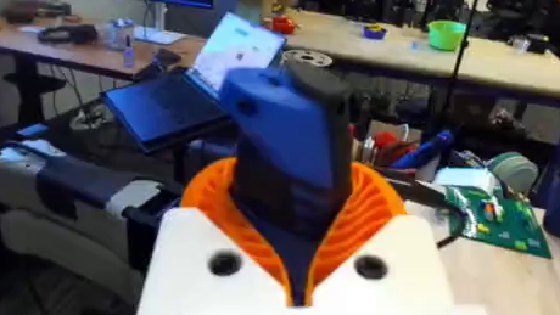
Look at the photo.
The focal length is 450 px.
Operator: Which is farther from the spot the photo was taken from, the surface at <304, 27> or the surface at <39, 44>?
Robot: the surface at <304, 27>
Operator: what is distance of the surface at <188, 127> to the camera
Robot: 105 centimeters
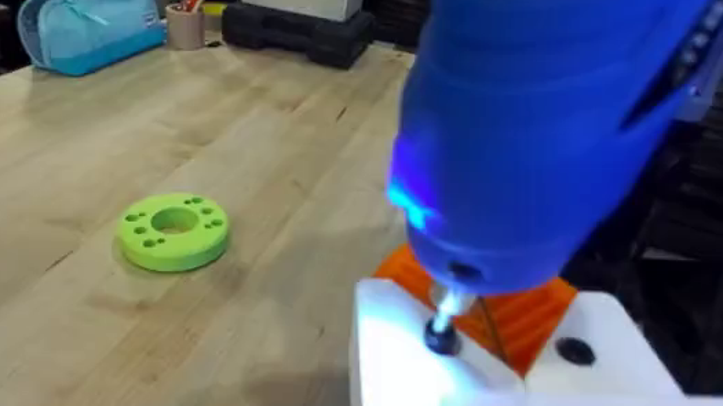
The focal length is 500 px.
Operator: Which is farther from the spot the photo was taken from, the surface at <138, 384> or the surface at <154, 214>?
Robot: the surface at <154, 214>
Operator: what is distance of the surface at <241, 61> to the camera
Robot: 84 centimeters
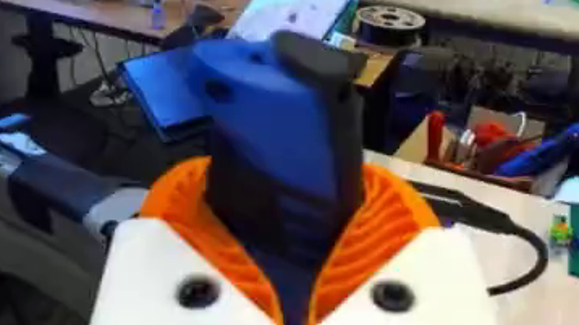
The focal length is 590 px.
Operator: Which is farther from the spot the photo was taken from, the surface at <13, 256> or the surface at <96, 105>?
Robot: the surface at <96, 105>
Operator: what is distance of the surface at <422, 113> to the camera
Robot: 275 centimeters
